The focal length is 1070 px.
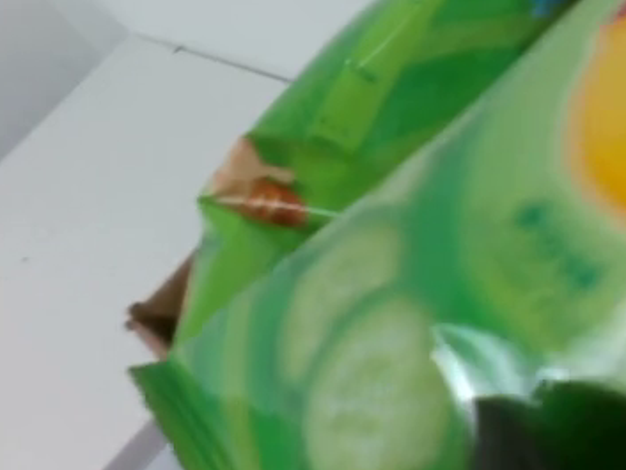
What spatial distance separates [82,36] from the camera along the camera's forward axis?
1.176m

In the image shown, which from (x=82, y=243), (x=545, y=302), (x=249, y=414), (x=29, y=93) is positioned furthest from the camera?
(x=29, y=93)

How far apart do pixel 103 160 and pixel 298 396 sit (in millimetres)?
796

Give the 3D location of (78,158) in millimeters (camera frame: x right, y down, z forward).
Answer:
(-209, -68, 955)

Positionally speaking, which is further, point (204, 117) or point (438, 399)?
point (204, 117)

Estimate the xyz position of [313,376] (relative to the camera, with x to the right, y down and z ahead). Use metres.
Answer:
(0.000, 0.019, 0.144)

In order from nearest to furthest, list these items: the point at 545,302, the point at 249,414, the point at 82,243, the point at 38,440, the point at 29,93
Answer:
the point at 545,302 < the point at 249,414 < the point at 38,440 < the point at 82,243 < the point at 29,93

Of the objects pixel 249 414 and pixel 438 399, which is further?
pixel 249 414

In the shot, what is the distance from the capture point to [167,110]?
0.897 m

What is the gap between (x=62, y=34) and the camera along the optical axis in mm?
1163

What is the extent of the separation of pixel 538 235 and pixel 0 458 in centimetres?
63.2

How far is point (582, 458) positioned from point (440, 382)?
0.076ft

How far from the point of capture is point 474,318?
0.403ft

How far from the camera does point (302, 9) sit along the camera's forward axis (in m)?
0.664

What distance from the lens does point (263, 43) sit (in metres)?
0.781

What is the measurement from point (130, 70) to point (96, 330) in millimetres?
370

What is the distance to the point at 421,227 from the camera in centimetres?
13.8

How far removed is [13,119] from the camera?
116.7 cm

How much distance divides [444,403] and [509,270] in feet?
0.056

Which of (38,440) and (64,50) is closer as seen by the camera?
(38,440)

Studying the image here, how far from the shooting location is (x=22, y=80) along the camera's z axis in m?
1.156

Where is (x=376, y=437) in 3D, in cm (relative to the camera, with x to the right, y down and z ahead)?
(0.8, 2.4, 13.2)
